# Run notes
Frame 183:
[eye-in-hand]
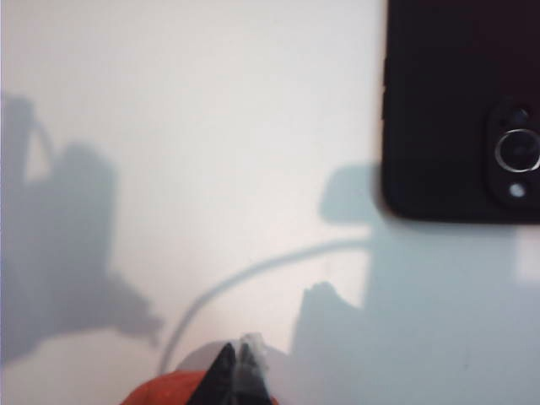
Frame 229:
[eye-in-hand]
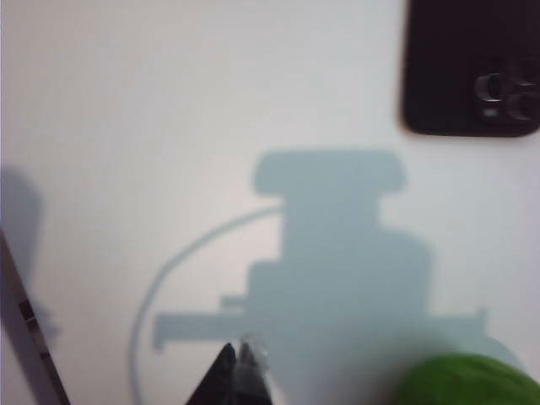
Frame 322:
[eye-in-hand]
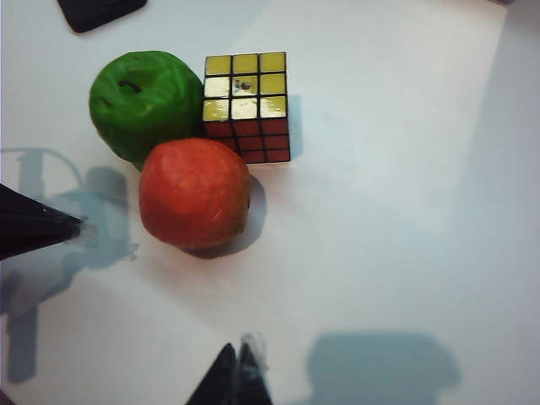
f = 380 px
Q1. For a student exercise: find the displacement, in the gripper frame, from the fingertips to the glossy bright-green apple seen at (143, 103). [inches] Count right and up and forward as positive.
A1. -3.1, +0.3, +6.9

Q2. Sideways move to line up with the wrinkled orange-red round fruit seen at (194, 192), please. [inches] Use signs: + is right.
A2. -1.5

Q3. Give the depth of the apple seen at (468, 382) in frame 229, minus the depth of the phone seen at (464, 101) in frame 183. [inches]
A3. 1.4

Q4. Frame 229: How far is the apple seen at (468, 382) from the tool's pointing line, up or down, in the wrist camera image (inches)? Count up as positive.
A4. -3.0

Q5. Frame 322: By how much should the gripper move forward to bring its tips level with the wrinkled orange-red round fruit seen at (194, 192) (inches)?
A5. 4.8

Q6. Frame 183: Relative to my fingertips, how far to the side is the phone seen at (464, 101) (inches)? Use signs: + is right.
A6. +2.9

